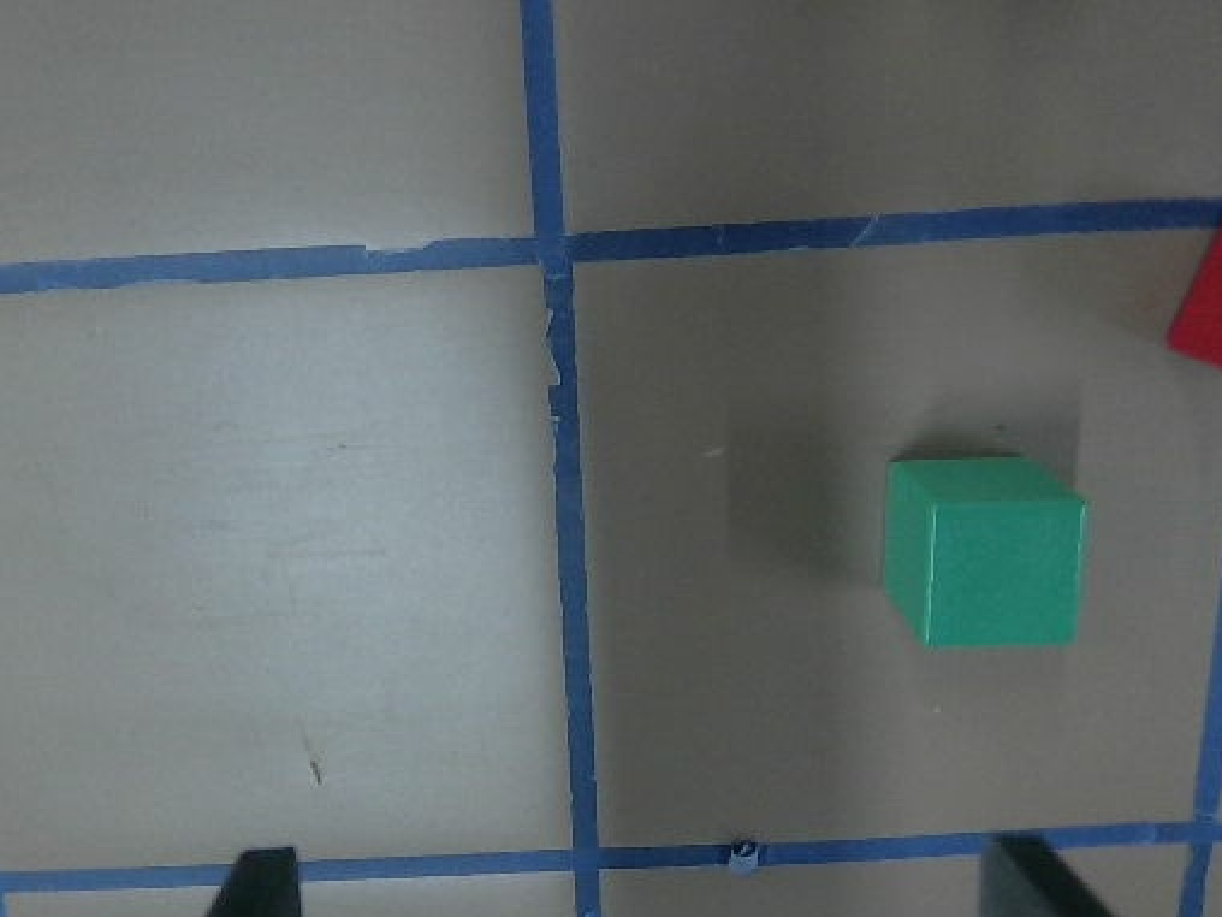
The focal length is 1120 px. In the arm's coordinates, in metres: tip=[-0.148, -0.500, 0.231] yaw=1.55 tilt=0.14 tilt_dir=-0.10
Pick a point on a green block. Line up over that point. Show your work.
Green block: pixel (985, 533)
Where the gripper would land: (591, 459)
Error right in the picture ≈ 0.121 m
Error up in the picture ≈ -0.014 m
Picture right, in the arm's axes = (cos(yaw), sin(yaw)) = (cos(1.55), sin(1.55)) = (0.021, 1.000)
Picture up, in the arm's axes = (-sin(yaw), cos(yaw)) = (-1.000, 0.021)
Move = error right × picture right + error up × picture up = 0.121 × (0.021, 1.000) + (-0.014) × (-1.000, 0.021) = (0.017, 0.121) m
New position = tip + move = (-0.148, -0.500) + (0.017, 0.121) = (-0.131, -0.379) m
Distance to move = √(0.017² + 0.121²) = 0.122 m
Lined up before moving (within 0.02 m)? 0.122 ≥ 0.02, so no
